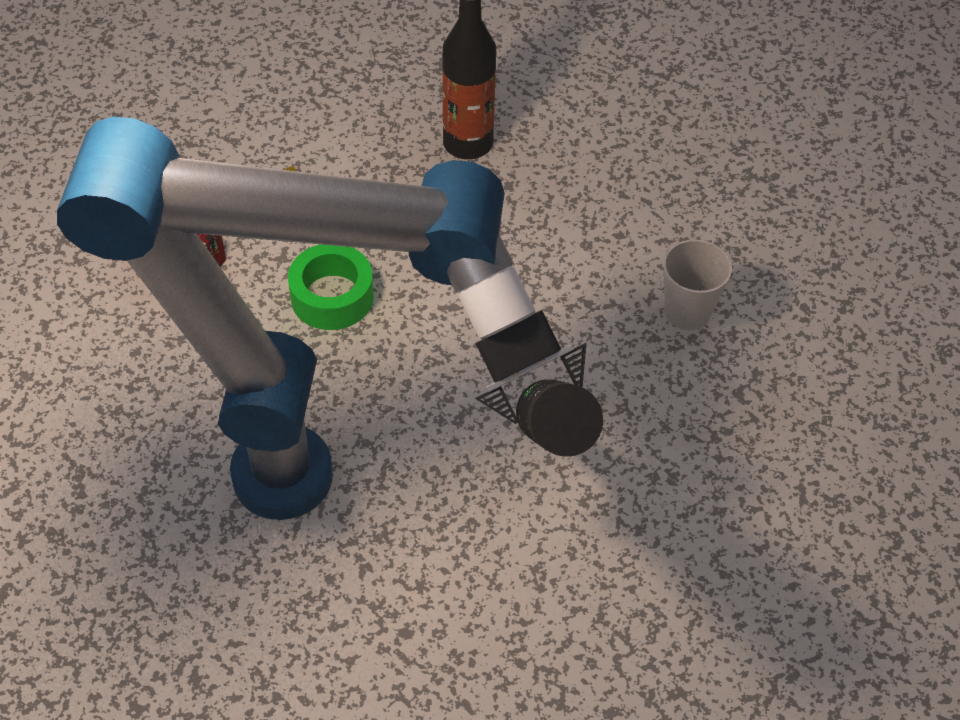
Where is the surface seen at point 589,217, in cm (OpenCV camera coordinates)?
(15.9, -20.7, 218.0)

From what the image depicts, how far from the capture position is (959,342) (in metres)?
2.059

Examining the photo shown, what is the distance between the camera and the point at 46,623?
1790 millimetres

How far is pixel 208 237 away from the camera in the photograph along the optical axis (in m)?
2.051

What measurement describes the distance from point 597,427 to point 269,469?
465mm

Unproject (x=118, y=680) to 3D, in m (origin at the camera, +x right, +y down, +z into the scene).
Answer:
(-0.421, 0.373, 1.749)

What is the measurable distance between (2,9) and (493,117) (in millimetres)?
840

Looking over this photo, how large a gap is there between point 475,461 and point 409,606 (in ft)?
0.725

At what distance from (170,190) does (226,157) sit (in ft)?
2.522

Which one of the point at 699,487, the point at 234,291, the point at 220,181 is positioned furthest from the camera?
the point at 699,487

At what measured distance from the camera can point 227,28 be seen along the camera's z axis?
7.873 feet

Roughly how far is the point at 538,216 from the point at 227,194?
0.747 metres

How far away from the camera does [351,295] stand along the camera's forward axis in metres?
2.027

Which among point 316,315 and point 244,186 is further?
point 316,315

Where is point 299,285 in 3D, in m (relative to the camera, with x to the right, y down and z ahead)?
(-0.245, -0.101, 2.035)

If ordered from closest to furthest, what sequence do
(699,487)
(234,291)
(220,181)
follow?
1. (220,181)
2. (234,291)
3. (699,487)

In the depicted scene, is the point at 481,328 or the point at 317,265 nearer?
the point at 481,328

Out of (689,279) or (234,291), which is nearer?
(234,291)

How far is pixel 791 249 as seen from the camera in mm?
2151

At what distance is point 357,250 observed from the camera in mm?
2073

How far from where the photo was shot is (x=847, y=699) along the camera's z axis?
5.747 ft

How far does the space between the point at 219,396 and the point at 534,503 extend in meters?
0.443

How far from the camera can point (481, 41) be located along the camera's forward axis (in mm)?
2078
